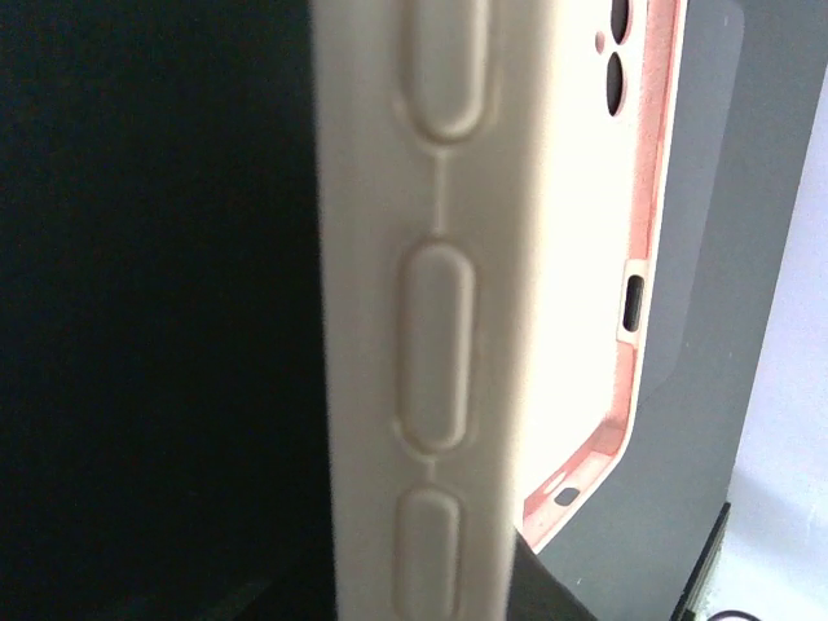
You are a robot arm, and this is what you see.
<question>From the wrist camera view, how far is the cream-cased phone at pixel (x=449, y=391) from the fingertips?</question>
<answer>approx 50 mm</answer>
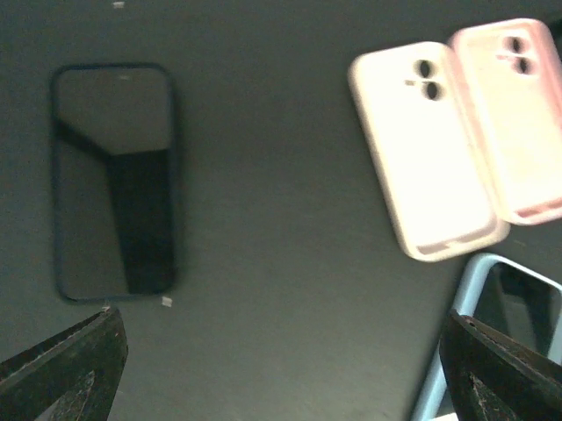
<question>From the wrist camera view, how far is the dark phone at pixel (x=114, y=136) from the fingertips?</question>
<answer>approx 181 mm</answer>
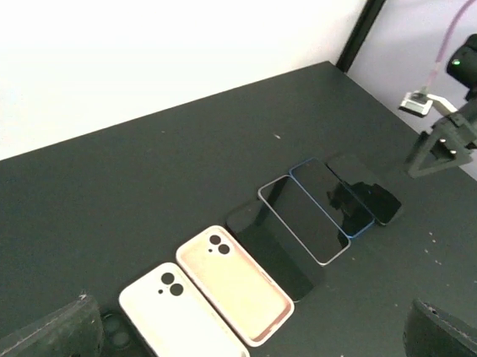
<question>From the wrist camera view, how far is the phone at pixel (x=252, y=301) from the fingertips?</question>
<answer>approx 317 mm</answer>
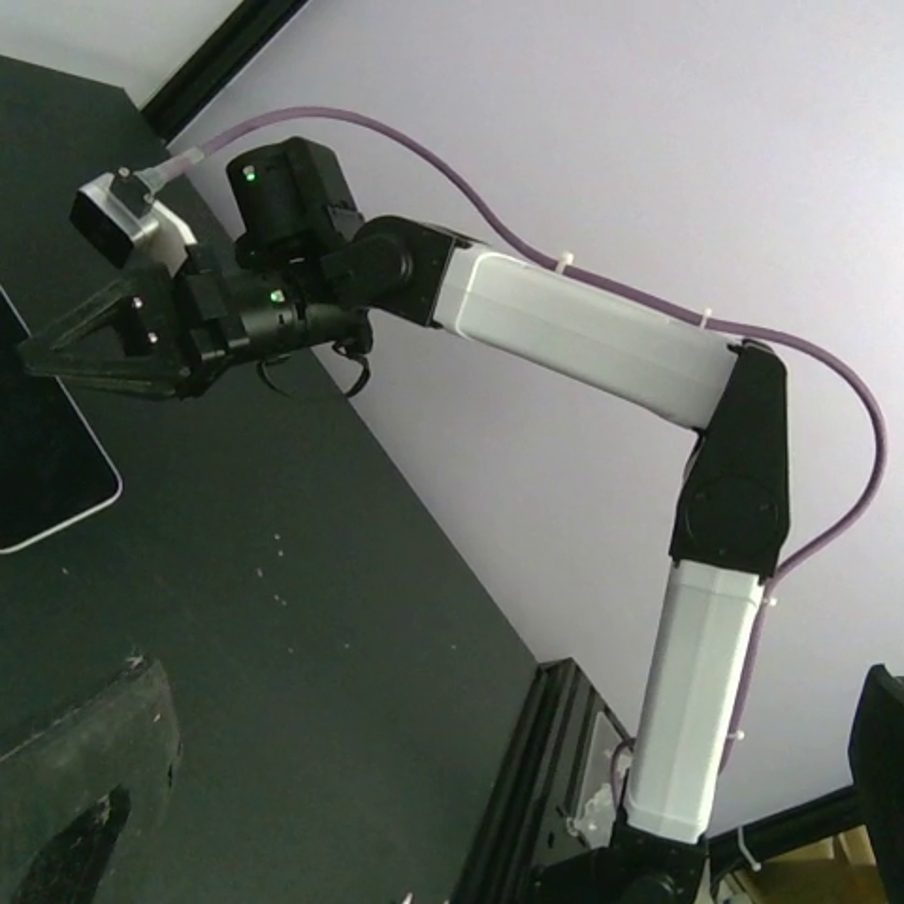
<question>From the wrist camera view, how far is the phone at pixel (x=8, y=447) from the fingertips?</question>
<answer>approx 387 mm</answer>
